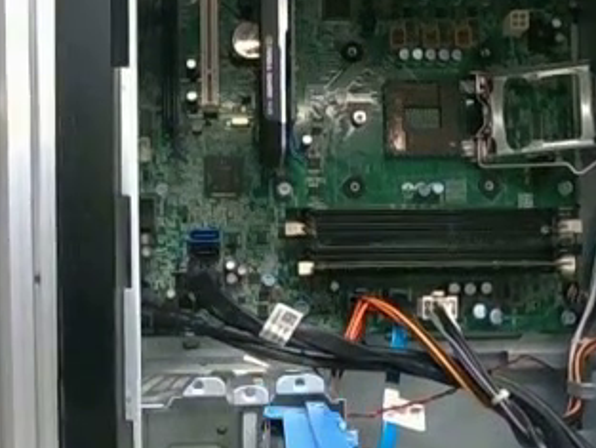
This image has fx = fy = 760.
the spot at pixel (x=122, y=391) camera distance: 0.248 meters.
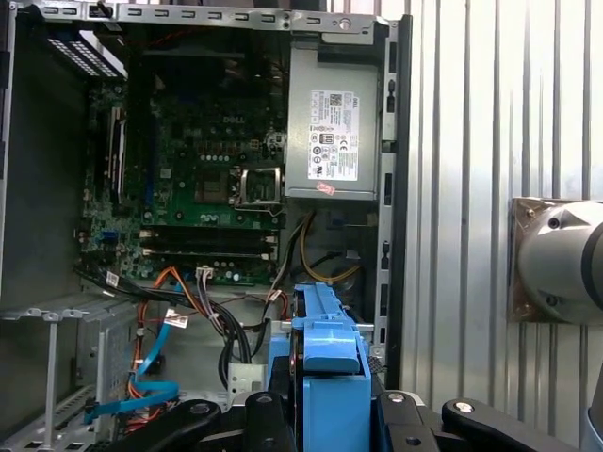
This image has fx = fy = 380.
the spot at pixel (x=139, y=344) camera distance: 0.397 meters.
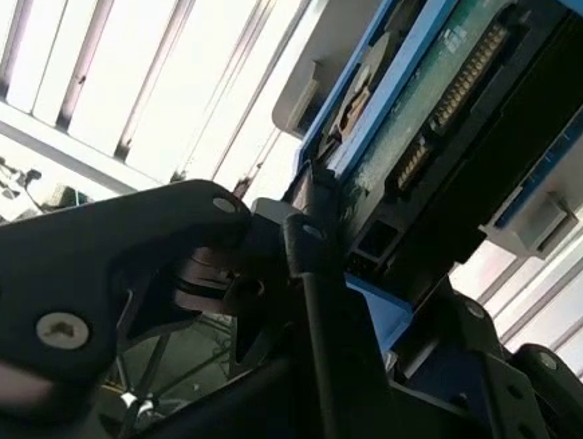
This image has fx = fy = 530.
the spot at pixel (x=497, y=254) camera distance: 0.377 meters.
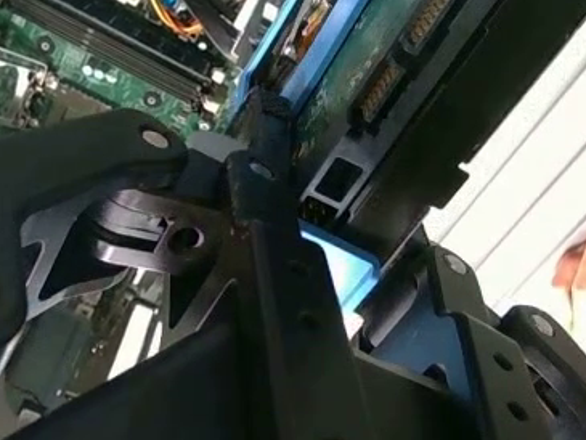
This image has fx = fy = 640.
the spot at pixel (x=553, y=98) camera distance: 0.425 meters.
